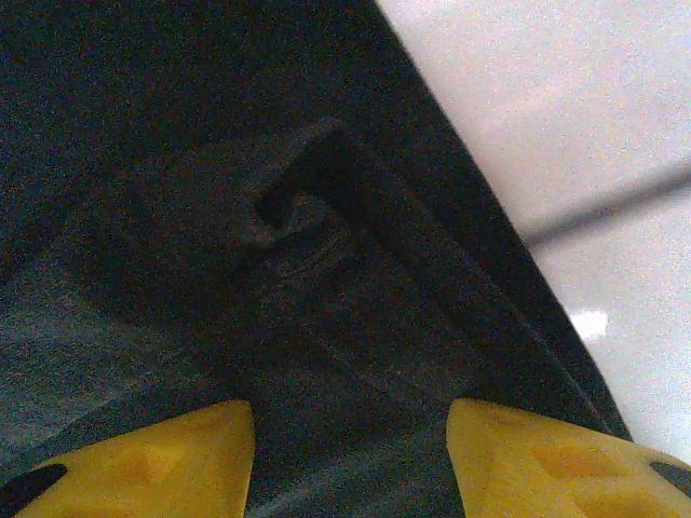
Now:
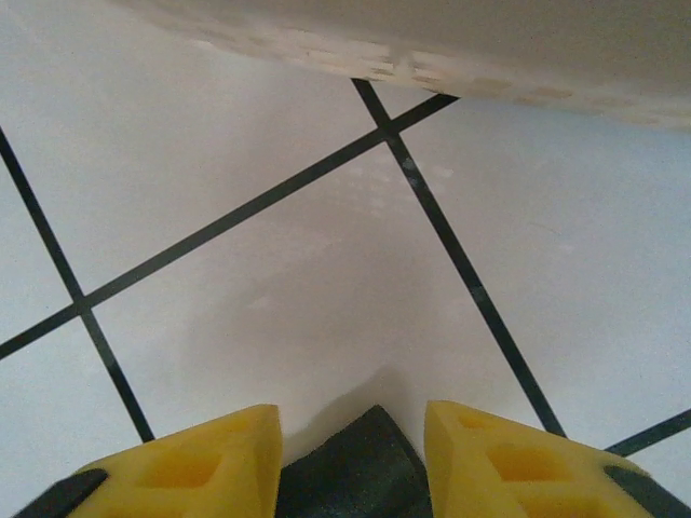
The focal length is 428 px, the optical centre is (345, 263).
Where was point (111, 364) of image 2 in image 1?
out of view
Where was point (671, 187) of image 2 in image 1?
out of view
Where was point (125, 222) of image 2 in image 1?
out of view
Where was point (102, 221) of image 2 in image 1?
out of view
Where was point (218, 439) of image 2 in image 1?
on the gripper
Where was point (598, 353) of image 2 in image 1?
out of view
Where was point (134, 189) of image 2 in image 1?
out of view
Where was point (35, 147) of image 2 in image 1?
out of view
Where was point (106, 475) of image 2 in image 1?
on the gripper
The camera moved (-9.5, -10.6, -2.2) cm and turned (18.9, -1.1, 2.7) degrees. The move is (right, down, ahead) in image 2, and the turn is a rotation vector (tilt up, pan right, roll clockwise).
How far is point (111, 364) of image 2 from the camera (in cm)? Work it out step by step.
In image 1: out of view, so can't triangulate
Estimated depth ≈ 12.1 cm
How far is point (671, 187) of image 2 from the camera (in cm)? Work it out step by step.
In image 1: out of view, so can't triangulate
Estimated depth ≈ 10.5 cm
